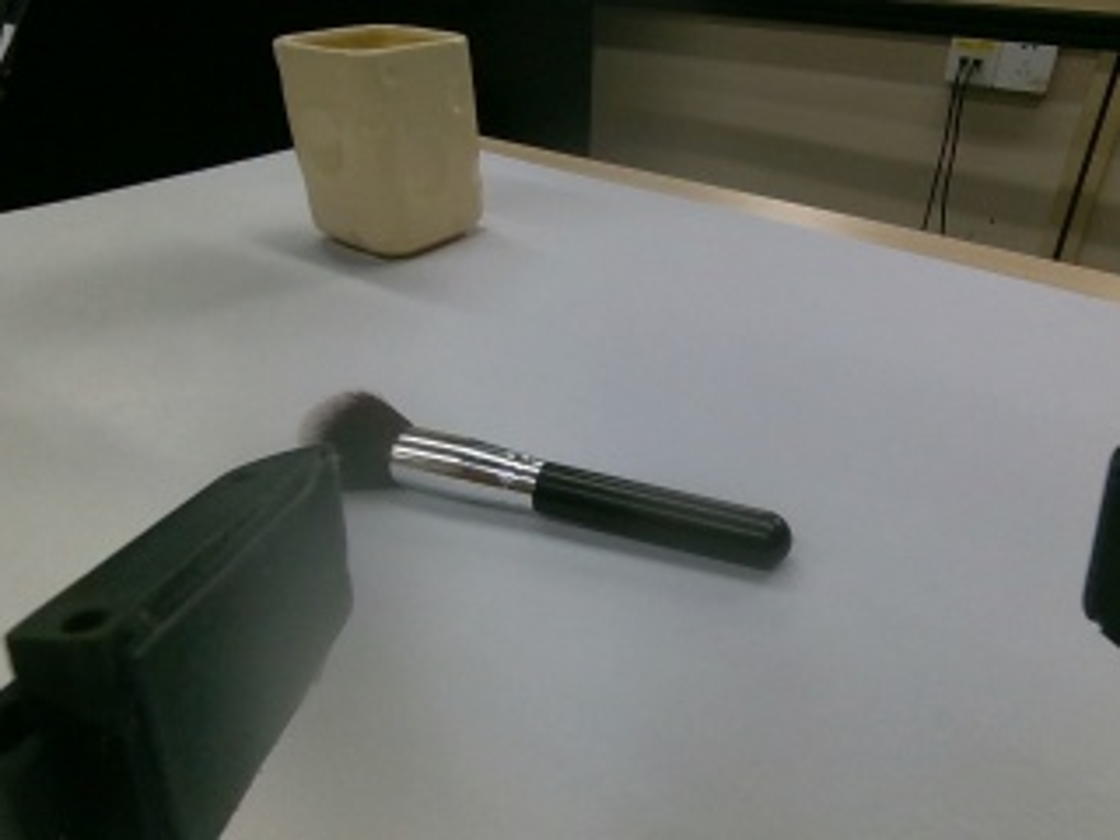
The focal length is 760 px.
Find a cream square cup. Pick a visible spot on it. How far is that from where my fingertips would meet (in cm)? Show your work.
Where the fingertips would meet: at (706, 463), depth ≈ 11.2 cm
Cream square cup: at (376, 78), depth ≈ 37.4 cm
Ahead = object depth - fingertip depth = 37.4 - 11.2 = 26.2 cm
Right of the fingertips ≈ -14.2 cm
Down from the fingertips ≈ -17.4 cm
Straight-line distance = √(ahead² + right² + down²) = √(26.2² + (-14.2)² + (-17.4)²) = 34.5 cm
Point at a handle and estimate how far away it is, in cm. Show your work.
Pixel: (715, 530)
Edge pixels: (537, 489), (790, 546)
Apparent size = √((790 - 537)² + (546 - 489)²) = 259 px
Physical size ≈ 7.9 cm
Distance = focal length × physical size / apparent size = 760 × 7.9 / 259 = 23.2 cm
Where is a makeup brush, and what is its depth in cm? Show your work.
Pixel: (393, 453)
Edge pixels: (305, 424), (774, 563)
Apparent size = √((774 - 305)² + (563 - 424)²) = 489 px
Physical size ≈ 15.9 cm
Distance = focal length × physical size / apparent size = 760 × 15.9 / 489 = 24.7 cm
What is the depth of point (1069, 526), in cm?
24.5
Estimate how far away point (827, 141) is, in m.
1.503
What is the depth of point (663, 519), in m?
0.231
